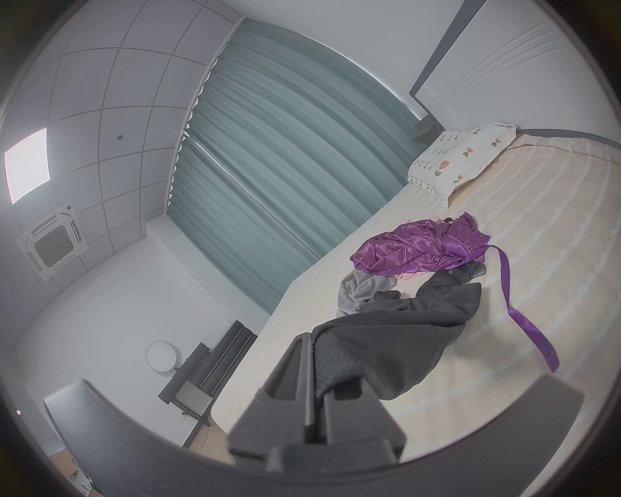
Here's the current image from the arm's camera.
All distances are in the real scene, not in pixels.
**Question:** What's the length of the vector from point column 206, row 290 to point column 165, row 206? A rough figure will do. Don't use digits.
**Answer:** One hundred seventy-five centimetres

**Question:** Give me the range from the camera to point column 174, row 281. A rough figure will do. Don't use digits.
**Answer:** Two hundred thirty-seven centimetres

**Question:** What is the depth value of point column 165, row 206? A rough figure will do. Don't use digits.
**Answer:** Two hundred forty-six centimetres

